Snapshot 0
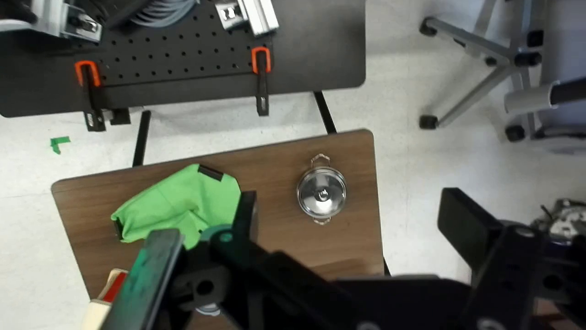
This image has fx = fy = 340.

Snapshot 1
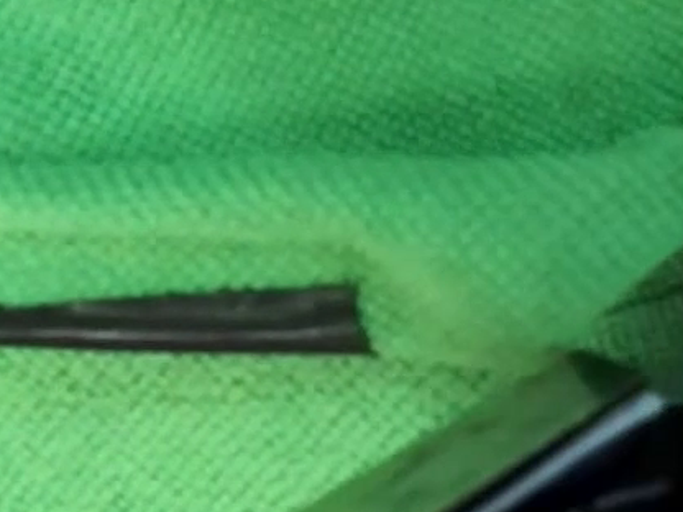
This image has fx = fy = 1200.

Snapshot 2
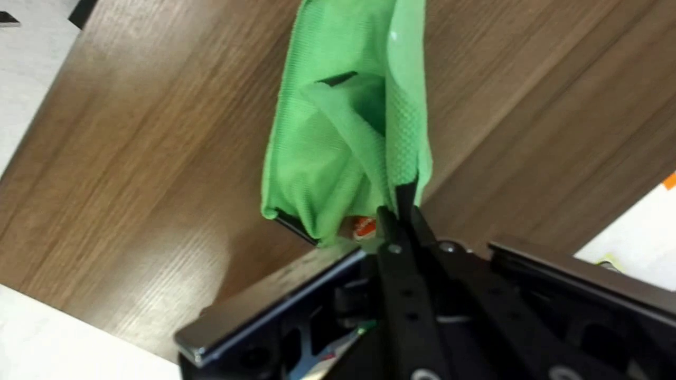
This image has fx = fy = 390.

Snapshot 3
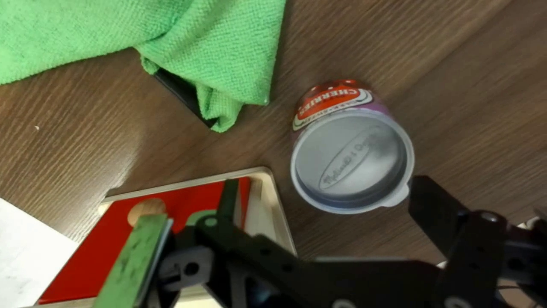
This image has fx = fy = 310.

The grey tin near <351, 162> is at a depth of 18 cm.
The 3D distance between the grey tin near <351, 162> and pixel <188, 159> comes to 13 cm.
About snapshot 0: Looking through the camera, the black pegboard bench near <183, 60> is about 55 cm away.
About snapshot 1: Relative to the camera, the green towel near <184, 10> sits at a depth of 15 cm.
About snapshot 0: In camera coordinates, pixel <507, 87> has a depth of 138 cm.
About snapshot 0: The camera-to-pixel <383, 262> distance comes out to 75 cm.
